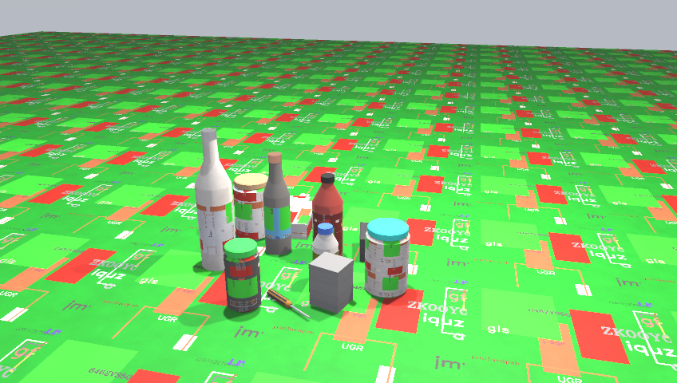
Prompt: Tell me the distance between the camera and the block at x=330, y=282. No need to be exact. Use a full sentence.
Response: The block at x=330, y=282 lies at roughly 1012 millimetres from the camera.

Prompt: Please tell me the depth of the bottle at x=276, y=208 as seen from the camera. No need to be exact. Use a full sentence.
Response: From the lens, the bottle at x=276, y=208 is about 1203 millimetres away.

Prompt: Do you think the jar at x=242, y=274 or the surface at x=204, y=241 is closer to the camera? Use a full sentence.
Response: Between the jar at x=242, y=274 and the surface at x=204, y=241, the one more in the foreground is the jar at x=242, y=274.

